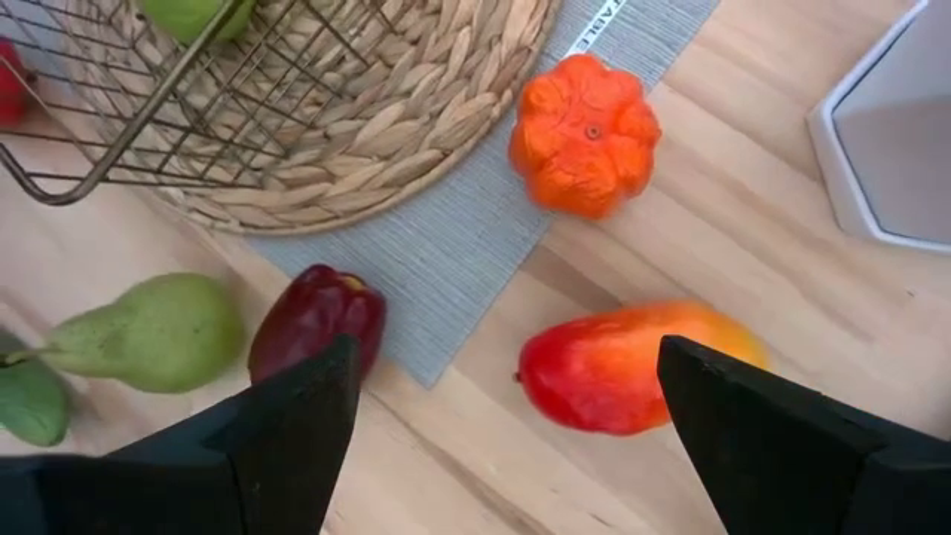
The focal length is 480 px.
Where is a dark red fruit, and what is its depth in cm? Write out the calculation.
Location: (317, 321)
Edge pixels: (262, 323), (384, 323)
Span in the image = 384 − 262 = 122 px
Real span ≈ 6.7 cm
Depth = focal length × real span / span in the image = 480 × 6.7 / 122 = 26.4 cm
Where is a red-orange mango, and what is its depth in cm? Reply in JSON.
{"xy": [639, 364], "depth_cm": 22.5}
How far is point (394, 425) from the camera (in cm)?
30.3
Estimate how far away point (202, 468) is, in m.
0.053
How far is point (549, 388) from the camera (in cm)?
24.0
